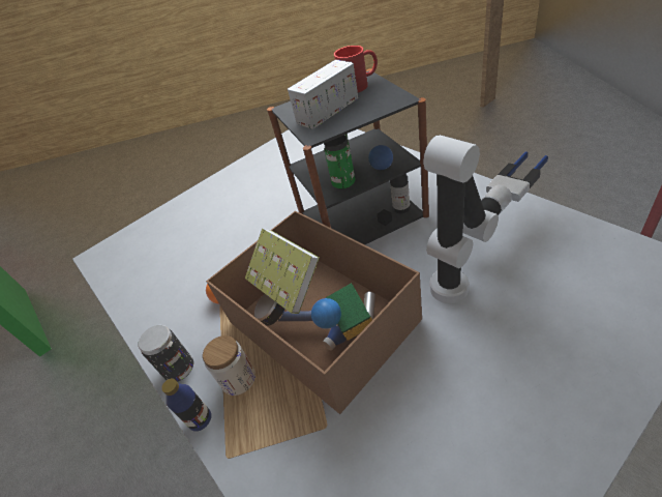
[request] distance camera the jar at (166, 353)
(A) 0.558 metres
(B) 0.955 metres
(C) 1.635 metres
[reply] (B) 0.955 metres
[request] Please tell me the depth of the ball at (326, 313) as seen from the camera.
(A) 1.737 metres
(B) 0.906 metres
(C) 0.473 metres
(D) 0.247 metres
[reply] (B) 0.906 metres
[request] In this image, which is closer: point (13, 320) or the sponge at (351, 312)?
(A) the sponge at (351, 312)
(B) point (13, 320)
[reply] (A) the sponge at (351, 312)
